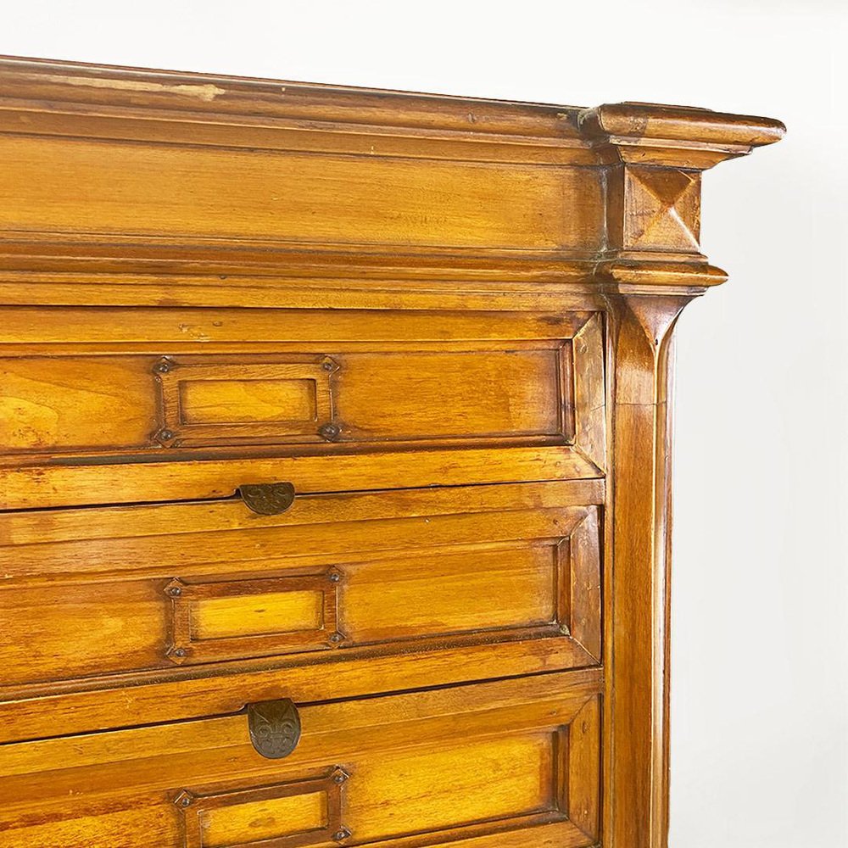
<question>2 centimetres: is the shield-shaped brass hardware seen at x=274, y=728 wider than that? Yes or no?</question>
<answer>yes</answer>
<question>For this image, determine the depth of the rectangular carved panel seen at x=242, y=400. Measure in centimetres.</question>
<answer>roughly 121 centimetres</answer>
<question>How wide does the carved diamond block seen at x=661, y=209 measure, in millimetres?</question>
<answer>roughly 62 millimetres</answer>
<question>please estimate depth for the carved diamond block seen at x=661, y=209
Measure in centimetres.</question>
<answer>roughly 127 centimetres</answer>
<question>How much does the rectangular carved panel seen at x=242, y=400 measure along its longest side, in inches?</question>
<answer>roughly 5 inches</answer>
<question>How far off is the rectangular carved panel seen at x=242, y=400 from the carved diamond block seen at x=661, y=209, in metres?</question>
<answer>roughly 0.36 metres</answer>
